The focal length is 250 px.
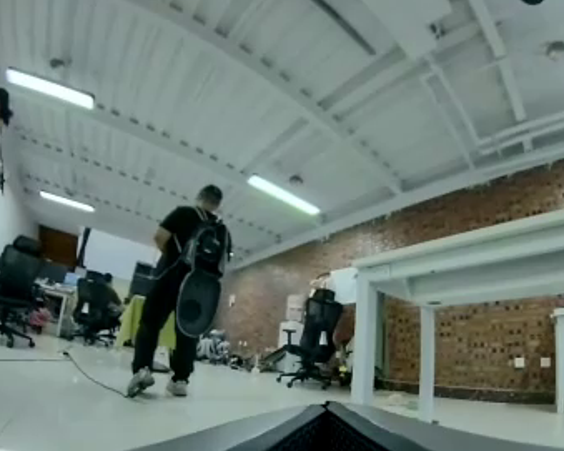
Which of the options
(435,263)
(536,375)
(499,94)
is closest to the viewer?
(435,263)

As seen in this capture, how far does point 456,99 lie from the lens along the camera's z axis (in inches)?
76.84

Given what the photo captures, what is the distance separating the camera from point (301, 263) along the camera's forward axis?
4.654m

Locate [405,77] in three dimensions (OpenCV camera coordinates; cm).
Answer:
(111.7, -148.2, 217.9)

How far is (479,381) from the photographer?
5.449 ft

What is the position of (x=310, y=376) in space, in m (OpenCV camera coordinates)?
(0.293, 1.736, 2.549)

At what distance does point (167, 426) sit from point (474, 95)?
350.1 centimetres

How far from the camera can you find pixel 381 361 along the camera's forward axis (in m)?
2.309

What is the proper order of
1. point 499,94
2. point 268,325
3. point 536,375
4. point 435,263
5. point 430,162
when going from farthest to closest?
point 268,325, point 430,162, point 499,94, point 536,375, point 435,263

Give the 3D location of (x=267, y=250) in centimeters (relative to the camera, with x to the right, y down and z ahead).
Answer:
(-34.8, 56.2, 580.1)

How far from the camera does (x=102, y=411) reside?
912 millimetres

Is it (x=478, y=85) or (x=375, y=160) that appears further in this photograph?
(x=375, y=160)

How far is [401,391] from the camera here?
2229mm

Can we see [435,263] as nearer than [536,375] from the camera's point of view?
Yes

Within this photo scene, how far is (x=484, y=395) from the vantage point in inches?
61.19

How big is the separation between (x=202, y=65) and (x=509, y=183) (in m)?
3.505

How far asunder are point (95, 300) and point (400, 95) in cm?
479.8

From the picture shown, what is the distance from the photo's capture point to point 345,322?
9.553ft

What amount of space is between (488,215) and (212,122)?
135.09 inches

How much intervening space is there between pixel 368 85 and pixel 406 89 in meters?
0.381

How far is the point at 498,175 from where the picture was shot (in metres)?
2.344

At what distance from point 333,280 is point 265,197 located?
191.1cm

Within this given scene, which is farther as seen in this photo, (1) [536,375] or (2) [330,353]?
(2) [330,353]
